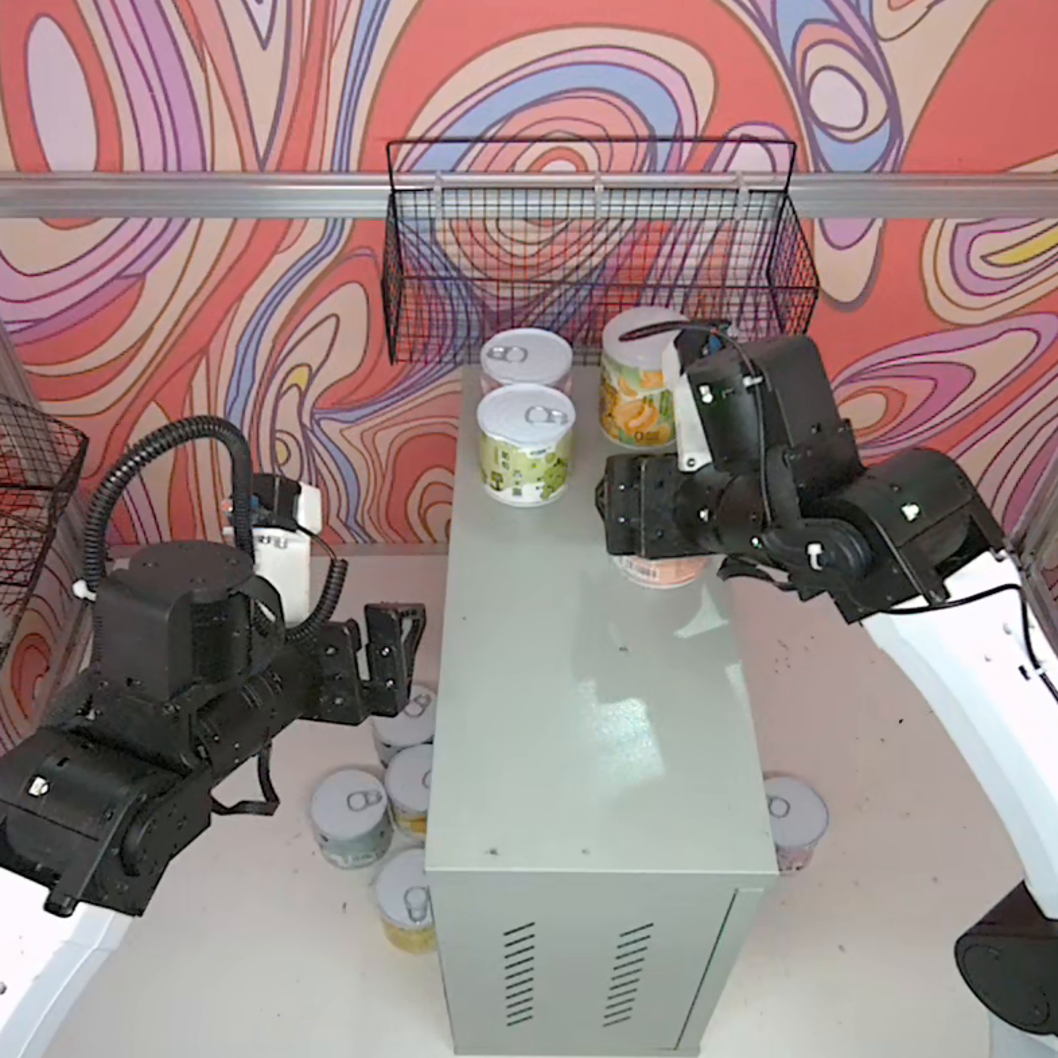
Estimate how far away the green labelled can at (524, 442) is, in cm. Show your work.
Edge pixels: (524, 378), (524, 505)
Physical size ≈ 10.0 cm
Size in pixels = 505 - 378 = 127 px
Focal length ≈ 990 px
Distance = focal length * physical size / size in pixels = 990 * 10.0 / 127 = 78.0 cm
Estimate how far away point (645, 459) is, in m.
0.625
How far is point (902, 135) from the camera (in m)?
0.919
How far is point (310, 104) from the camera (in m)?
0.885
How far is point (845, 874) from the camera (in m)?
0.965
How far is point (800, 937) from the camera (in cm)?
93.0
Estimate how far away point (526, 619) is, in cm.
70.9
